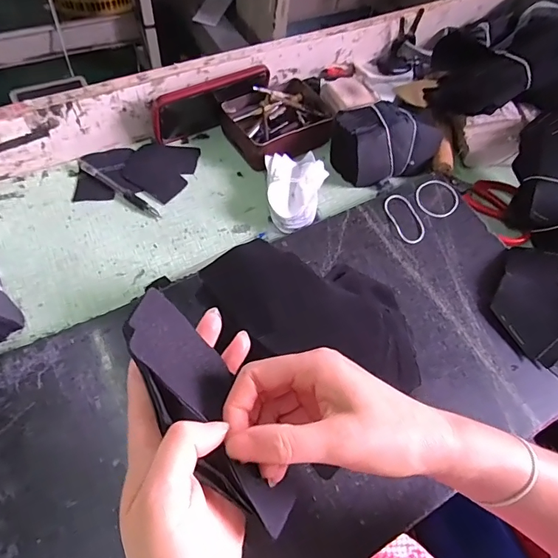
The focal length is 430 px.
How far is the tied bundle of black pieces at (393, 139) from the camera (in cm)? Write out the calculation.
Edges: (330, 138), (443, 138)
Physical size parallel to the image plane ~ 14.3 cm
Size in pixels = 443 - 330 = 113 px
Distance from the camera = focal length * physical size / size in pixels = 430 * 14.3 / 113 = 54.4 cm
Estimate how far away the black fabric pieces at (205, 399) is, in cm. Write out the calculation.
Edges: (142, 295), (279, 534)
Physical size parallel to the image plane ~ 16.5 cm
Size in pixels = sqrt((279 - 142)**2 + (534 - 295)**2) = 275 px
Distance from the camera = focal length * physical size / size in pixels = 430 * 16.5 / 275 = 25.8 cm
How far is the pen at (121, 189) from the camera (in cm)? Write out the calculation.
Edges: (77, 161), (160, 217)
Physical size parallel to the image plane ~ 11.8 cm
Size in pixels = sqrt((160 - 77)**2 + (217 - 161)**2) = 100 px
Distance from the camera = focal length * physical size / size in pixels = 430 * 11.8 / 100 = 50.7 cm
